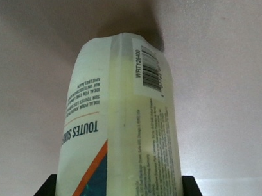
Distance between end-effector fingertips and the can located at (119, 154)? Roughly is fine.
Distance is 0.06 meters.
